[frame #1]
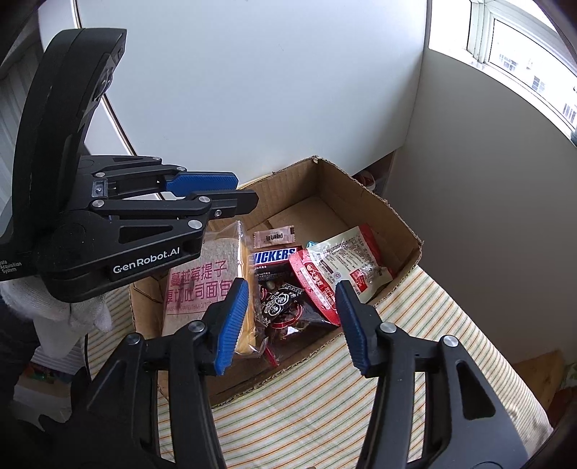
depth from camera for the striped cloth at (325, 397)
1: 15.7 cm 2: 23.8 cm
1
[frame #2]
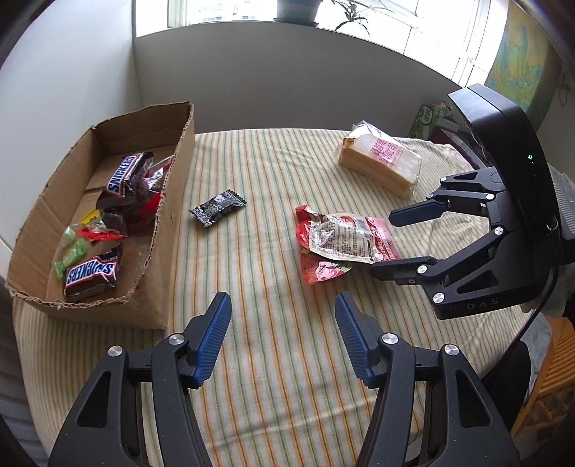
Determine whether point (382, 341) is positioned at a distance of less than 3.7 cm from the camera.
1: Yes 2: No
2
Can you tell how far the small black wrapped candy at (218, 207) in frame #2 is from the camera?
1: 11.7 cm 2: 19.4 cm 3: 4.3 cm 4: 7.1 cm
2
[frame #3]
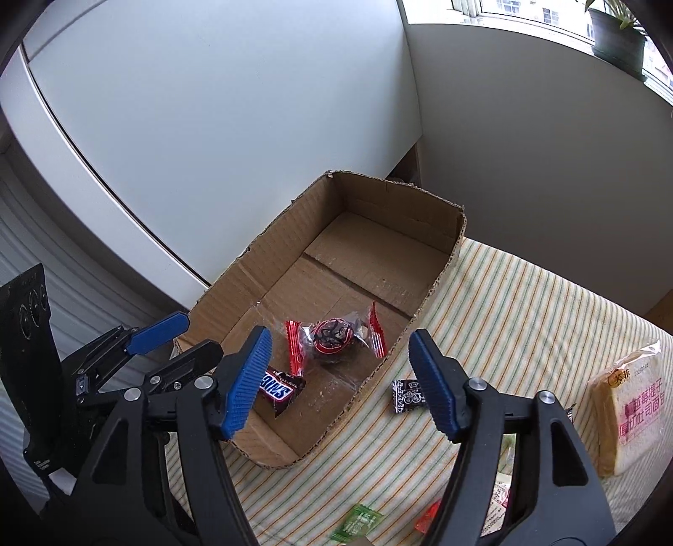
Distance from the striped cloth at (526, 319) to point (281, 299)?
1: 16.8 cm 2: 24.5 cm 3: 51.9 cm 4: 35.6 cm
2
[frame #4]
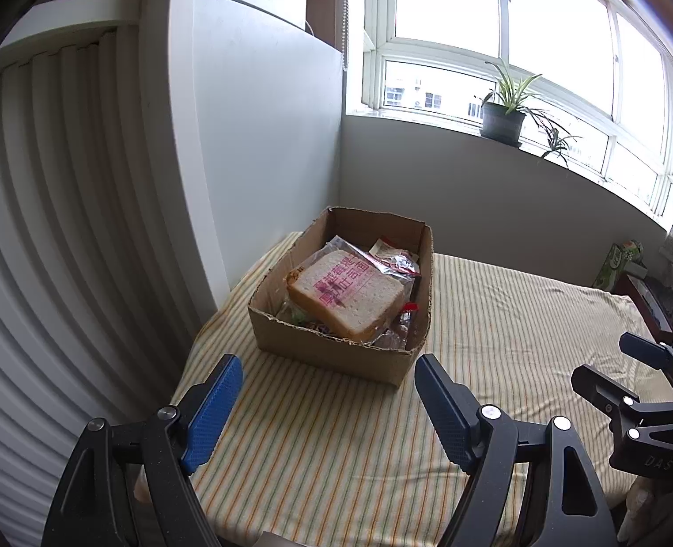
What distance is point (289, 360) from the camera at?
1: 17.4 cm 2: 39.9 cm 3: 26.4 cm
3
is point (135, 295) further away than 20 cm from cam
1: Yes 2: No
1
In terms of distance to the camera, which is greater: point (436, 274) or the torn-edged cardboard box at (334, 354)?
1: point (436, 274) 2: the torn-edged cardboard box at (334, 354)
1
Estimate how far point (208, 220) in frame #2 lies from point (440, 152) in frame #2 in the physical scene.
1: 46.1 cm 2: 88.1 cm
1
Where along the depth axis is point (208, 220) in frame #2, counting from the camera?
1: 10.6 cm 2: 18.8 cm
2
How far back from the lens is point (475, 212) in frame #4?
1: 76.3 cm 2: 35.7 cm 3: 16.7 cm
1
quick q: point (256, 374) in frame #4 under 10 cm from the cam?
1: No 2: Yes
1
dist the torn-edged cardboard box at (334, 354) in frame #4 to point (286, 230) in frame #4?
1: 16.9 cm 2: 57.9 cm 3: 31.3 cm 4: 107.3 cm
3
